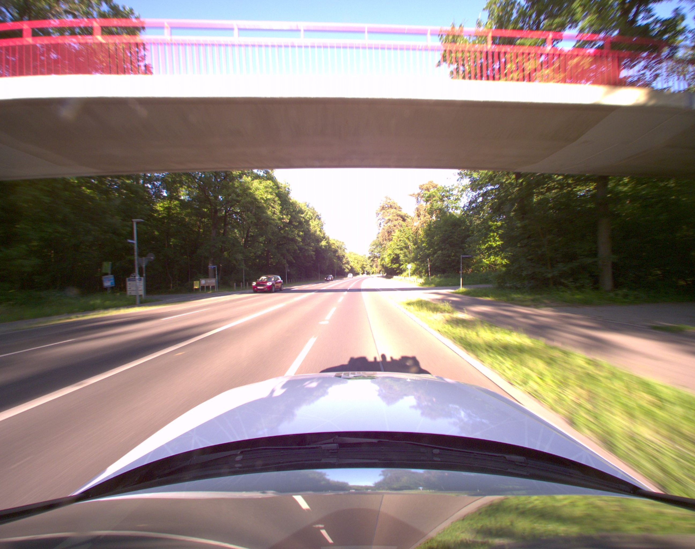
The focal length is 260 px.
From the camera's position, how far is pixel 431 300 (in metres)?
15.0

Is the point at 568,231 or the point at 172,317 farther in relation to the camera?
the point at 568,231

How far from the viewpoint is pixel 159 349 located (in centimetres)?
550

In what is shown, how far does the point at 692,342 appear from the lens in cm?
511

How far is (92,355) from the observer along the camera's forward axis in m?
5.14

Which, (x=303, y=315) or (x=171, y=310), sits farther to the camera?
(x=171, y=310)

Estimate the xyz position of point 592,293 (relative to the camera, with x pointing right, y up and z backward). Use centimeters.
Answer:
(1058, -90, -1148)

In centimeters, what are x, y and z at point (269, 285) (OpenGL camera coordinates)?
(-752, -117, -2370)

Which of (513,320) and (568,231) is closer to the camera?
(513,320)

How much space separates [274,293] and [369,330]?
16.2 metres

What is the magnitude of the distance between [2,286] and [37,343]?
11632 mm

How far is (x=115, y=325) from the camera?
8.28 metres

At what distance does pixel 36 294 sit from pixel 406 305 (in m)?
21.3

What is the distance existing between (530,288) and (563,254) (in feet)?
10.4

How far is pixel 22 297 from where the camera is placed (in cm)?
1248

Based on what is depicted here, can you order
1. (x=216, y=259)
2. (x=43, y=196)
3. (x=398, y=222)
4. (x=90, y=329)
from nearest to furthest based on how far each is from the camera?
(x=90, y=329), (x=43, y=196), (x=216, y=259), (x=398, y=222)

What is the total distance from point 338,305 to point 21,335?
1016 cm

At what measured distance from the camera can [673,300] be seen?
10944mm

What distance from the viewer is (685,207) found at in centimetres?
1343

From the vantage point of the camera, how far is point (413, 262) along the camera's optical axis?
55.4m

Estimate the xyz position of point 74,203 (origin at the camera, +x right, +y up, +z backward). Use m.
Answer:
(-15.75, 3.91, -14.75)

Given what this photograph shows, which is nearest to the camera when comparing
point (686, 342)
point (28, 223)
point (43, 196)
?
point (686, 342)

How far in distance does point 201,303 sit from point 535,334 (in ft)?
50.1
